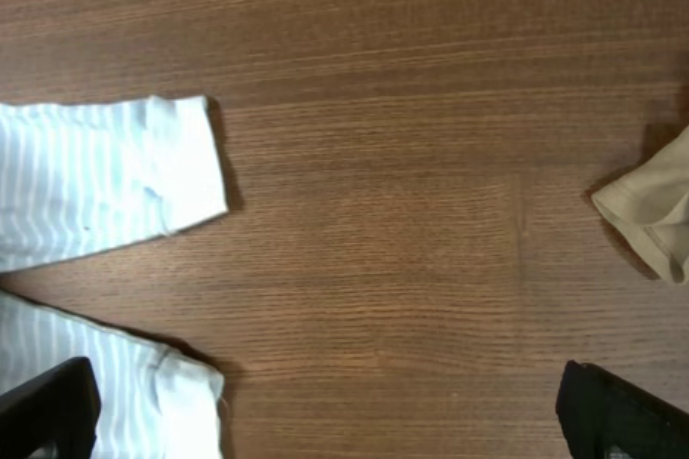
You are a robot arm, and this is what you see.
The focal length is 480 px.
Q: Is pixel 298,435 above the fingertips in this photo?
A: No.
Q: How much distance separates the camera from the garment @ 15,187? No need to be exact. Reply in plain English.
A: Somewhere near 28 centimetres.
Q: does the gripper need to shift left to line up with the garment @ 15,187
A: yes
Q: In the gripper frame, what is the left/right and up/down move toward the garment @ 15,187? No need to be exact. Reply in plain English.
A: Shift 19 centimetres left and 4 centimetres down.
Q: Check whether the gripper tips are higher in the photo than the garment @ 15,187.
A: No.
